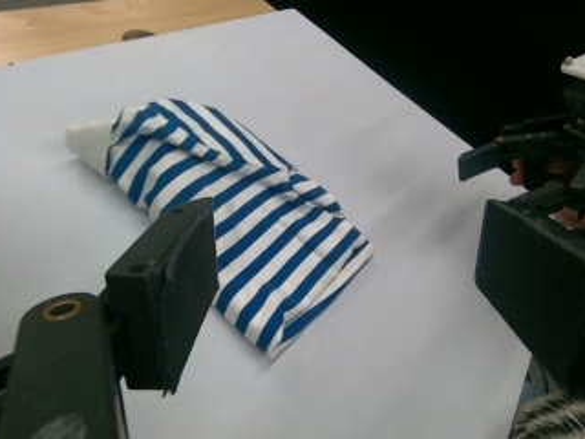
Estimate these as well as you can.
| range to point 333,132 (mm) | 445 |
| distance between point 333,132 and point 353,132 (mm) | 29 |
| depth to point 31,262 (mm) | 254 |
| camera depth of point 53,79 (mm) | 353 |
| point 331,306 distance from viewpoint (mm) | 309 |
